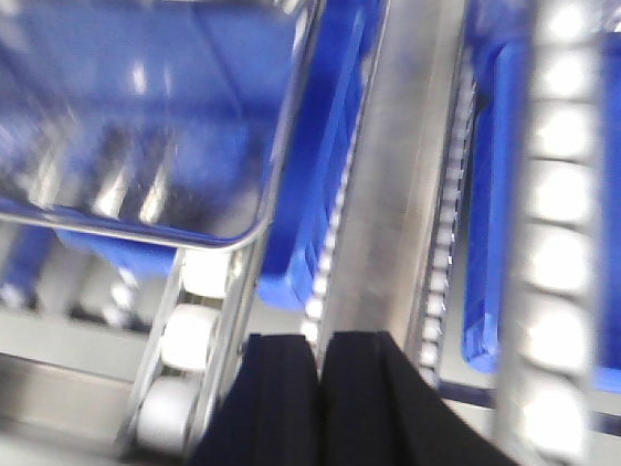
### Estimate the distance between the camera and the spot at (48, 30). Roughly is fine. Say it as you would aloud.
thirty-five centimetres

### Estimate how far from the lens the spot at (11, 144) is. Roughly is fine. Say it as you would aloud.
thirty-one centimetres

### At what distance from the camera does the spot at (568, 363) appear? Roughly is fine. Say it as you would aloud.
twenty-four centimetres

### Along the viewing direction, how far away is the spot at (522, 219)? Roughly is fine. Say it as you would aloud.
twenty-six centimetres

